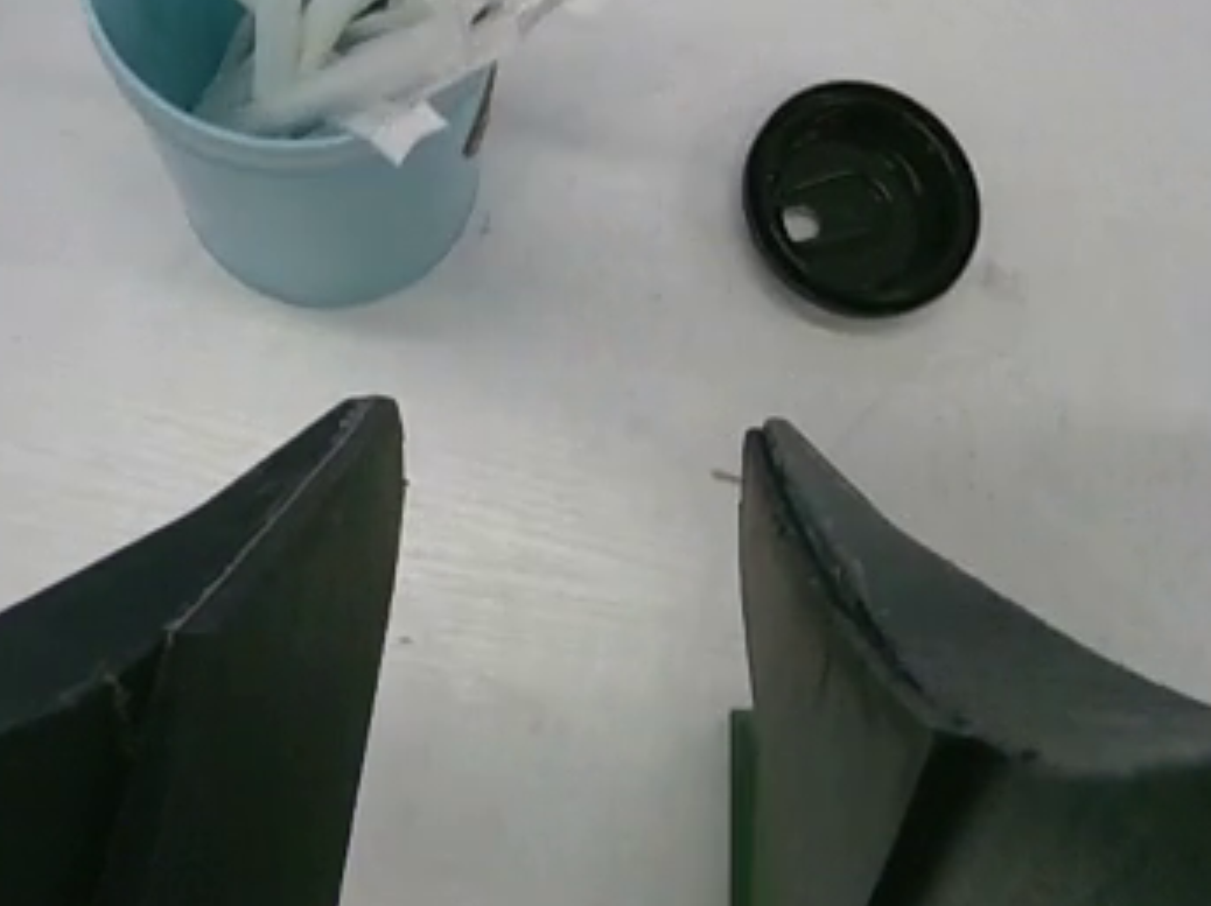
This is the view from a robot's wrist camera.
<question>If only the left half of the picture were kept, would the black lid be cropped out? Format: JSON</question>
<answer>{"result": "yes"}</answer>
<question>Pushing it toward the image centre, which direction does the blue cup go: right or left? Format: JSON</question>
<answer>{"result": "right"}</answer>
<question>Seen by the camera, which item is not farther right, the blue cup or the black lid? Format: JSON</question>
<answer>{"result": "the blue cup"}</answer>
